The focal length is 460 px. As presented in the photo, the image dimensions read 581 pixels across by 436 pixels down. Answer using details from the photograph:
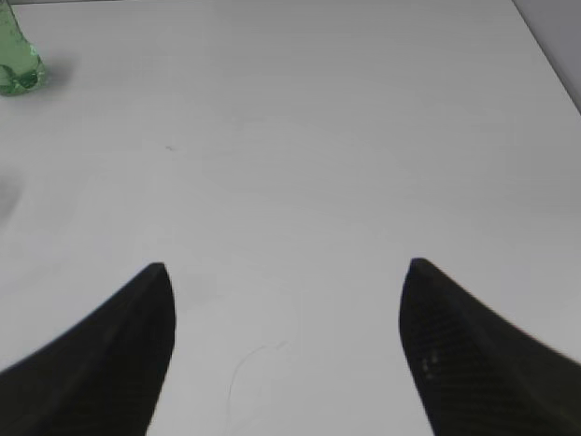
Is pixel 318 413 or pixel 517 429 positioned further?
pixel 318 413

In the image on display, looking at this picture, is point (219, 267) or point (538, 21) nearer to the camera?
point (219, 267)

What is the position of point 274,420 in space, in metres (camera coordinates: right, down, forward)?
(-0.008, 0.104, 0.240)

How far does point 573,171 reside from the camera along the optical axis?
34.5 cm

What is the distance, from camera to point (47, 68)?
47.2 cm

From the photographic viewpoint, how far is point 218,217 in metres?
0.330

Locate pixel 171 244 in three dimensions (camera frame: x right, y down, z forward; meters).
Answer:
(-0.081, 0.018, 0.315)

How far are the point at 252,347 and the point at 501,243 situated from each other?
0.176 metres

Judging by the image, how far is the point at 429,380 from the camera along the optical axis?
0.105 m

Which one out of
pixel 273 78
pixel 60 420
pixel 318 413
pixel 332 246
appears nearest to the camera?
pixel 60 420

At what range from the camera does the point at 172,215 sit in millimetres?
332

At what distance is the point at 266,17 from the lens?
515 mm

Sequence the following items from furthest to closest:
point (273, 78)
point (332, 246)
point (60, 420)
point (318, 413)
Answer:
point (273, 78)
point (332, 246)
point (318, 413)
point (60, 420)

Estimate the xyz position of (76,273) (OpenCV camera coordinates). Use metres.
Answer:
(-0.139, 0.036, 0.303)

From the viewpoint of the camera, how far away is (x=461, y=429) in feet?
0.291

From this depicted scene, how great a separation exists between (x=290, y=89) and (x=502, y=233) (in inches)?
8.99

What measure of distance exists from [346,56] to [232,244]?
0.832 feet

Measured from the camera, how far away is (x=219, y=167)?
1.193ft

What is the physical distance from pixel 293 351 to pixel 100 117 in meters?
0.283

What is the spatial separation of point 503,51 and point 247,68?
255 millimetres

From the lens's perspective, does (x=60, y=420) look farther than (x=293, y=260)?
No

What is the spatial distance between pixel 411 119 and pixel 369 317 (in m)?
0.197

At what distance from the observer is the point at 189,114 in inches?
16.17
